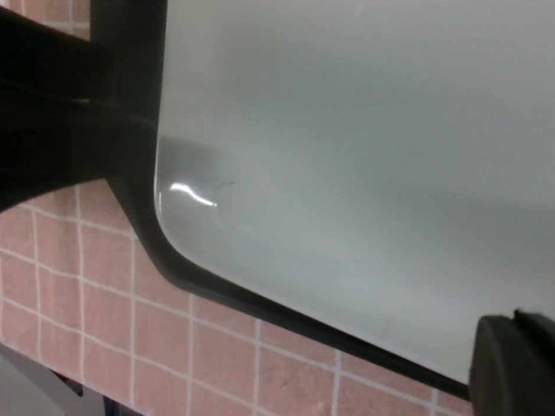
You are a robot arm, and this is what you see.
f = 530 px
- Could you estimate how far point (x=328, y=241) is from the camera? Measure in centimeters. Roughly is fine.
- The depth is 25 centimeters.
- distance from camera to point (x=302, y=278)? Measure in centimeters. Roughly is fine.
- About 26 centimeters.
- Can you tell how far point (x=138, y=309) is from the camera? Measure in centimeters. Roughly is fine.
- It's about 34 centimeters away.
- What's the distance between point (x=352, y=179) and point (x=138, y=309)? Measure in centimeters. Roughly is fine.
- That's roughly 18 centimeters.
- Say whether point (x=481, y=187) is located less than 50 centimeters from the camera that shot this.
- Yes.
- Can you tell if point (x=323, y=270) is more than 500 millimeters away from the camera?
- No.
